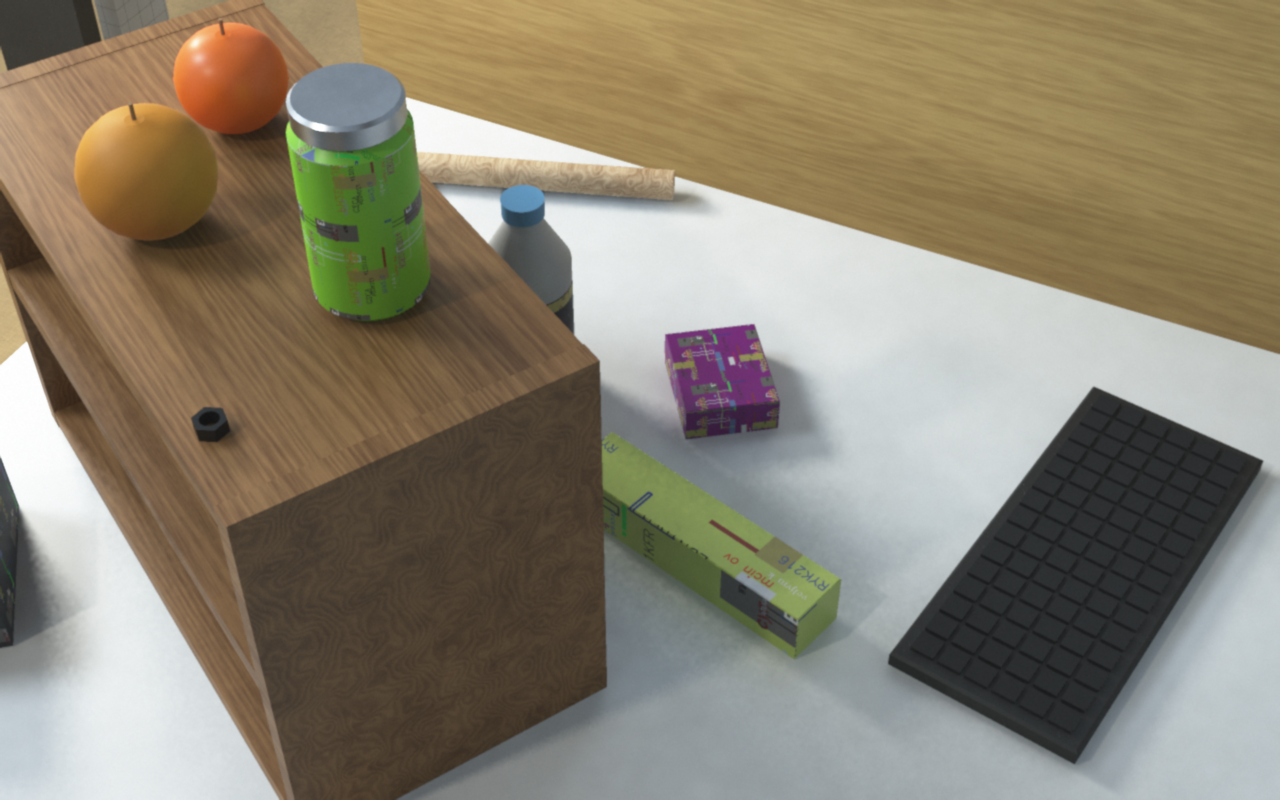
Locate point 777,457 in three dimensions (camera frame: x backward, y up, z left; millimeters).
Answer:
(-1246, -41, -98)

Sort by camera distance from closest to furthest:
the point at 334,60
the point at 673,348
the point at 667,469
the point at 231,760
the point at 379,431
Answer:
the point at 379,431, the point at 231,760, the point at 667,469, the point at 673,348, the point at 334,60

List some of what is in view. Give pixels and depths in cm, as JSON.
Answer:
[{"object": "box", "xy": [721, 381], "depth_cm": 126.0}, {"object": "nut", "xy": [207, 419], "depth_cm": 87.0}]

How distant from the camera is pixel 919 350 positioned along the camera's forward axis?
1326 millimetres

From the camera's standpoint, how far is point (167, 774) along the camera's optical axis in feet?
3.465

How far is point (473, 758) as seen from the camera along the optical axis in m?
1.064

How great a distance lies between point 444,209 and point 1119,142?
618 mm

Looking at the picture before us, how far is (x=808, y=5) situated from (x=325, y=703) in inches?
29.04

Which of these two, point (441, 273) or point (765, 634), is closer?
point (441, 273)

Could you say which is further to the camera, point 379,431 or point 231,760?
point 231,760

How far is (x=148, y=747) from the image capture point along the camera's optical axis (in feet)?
3.511

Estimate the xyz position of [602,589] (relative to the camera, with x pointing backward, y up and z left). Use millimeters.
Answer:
(-1033, -112, 22)

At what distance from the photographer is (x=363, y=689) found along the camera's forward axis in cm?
96.0

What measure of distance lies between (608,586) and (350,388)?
326 millimetres

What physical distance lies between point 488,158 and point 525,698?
0.556 m

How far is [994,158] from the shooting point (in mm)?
1426

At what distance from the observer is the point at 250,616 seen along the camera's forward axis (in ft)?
2.856

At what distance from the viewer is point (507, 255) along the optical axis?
46.78 inches
